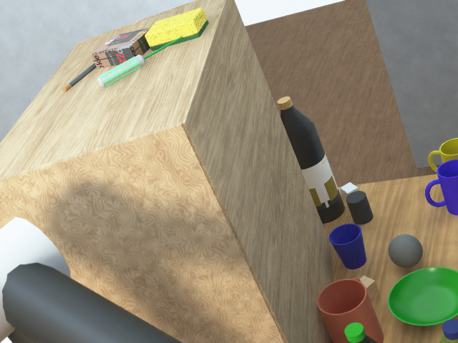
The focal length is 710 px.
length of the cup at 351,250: 0.09 meters.
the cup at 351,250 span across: 0.06 meters.
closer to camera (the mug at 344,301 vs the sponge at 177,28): The sponge.
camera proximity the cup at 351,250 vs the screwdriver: The screwdriver.
